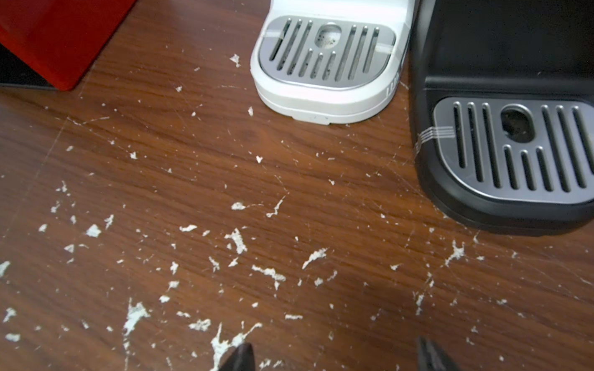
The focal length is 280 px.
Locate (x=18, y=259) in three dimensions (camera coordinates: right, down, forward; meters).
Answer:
(-0.191, 0.048, 0.210)

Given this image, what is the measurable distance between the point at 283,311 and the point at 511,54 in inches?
8.07

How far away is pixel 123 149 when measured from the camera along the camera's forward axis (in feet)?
0.80

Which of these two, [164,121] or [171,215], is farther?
[164,121]

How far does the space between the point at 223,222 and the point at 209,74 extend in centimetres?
14.1

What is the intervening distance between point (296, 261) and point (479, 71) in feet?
0.55

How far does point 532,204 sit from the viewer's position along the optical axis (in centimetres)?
14.2

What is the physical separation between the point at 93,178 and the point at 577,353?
12.94 inches

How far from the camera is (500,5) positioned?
0.15 meters

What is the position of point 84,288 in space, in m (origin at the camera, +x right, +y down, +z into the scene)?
(-0.136, 0.062, 0.191)

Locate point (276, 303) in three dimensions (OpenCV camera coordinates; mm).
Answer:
(-11, 66, 165)

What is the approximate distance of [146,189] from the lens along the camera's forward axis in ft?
0.72

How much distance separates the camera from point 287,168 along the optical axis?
0.682ft

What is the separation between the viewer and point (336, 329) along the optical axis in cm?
15.3

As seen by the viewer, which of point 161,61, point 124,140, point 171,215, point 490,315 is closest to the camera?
point 490,315

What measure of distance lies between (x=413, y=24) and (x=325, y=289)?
0.704 ft

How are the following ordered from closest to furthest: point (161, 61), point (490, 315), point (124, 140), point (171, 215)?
point (490, 315) < point (171, 215) < point (124, 140) < point (161, 61)

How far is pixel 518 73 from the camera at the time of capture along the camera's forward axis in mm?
176

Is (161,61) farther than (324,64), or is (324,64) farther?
(161,61)

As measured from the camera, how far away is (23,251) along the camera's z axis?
212 millimetres

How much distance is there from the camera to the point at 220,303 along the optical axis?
0.17 meters

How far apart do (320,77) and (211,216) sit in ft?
0.40

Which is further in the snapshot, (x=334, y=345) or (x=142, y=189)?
(x=142, y=189)
